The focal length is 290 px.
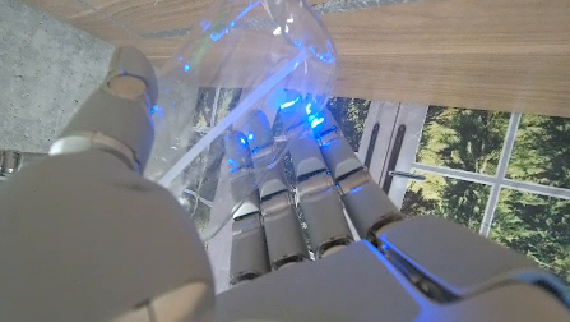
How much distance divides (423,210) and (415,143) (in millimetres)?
100

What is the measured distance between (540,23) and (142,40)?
2.070 feet

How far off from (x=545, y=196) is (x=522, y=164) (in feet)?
0.147

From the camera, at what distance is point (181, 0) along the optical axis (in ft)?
1.254

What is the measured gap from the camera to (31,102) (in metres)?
0.639

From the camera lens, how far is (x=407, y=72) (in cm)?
38.2

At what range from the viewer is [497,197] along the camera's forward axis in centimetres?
39.3

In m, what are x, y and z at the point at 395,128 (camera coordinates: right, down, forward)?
(0.189, -0.048, 0.499)

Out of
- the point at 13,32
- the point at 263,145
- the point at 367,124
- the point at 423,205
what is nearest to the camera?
the point at 263,145

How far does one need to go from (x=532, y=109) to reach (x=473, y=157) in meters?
0.082

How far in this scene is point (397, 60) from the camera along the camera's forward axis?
0.359 m

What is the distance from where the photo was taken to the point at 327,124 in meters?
0.144

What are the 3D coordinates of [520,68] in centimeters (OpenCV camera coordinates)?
(23.2, -8.2, 29.7)

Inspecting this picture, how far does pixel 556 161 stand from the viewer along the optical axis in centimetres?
36.7

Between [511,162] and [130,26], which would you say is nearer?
[511,162]

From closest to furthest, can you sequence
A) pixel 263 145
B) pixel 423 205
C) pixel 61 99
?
1. pixel 263 145
2. pixel 423 205
3. pixel 61 99

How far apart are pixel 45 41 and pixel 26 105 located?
0.136m

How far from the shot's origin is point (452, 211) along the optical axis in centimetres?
42.2

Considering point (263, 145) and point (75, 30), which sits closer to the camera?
point (263, 145)

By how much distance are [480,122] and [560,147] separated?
0.304 feet

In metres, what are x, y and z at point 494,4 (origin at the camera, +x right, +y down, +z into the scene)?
(0.156, -0.105, 0.229)

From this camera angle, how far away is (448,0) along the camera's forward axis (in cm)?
24.0

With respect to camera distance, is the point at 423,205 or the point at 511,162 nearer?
the point at 511,162
